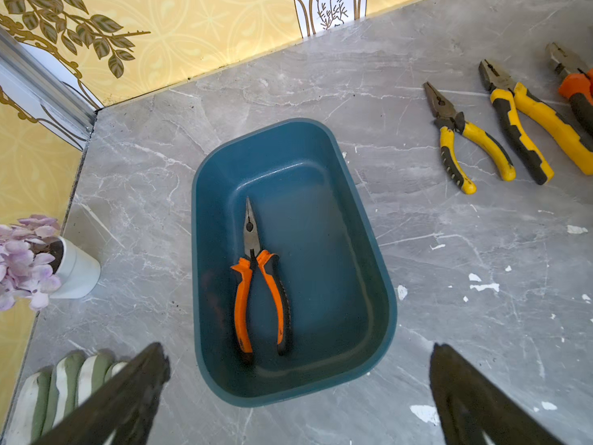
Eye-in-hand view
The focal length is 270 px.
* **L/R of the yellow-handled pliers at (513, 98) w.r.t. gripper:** Right
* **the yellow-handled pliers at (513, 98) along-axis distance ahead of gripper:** 0.267 metres
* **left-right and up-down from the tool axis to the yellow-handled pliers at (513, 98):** 0.253 metres right, then 0.051 metres up
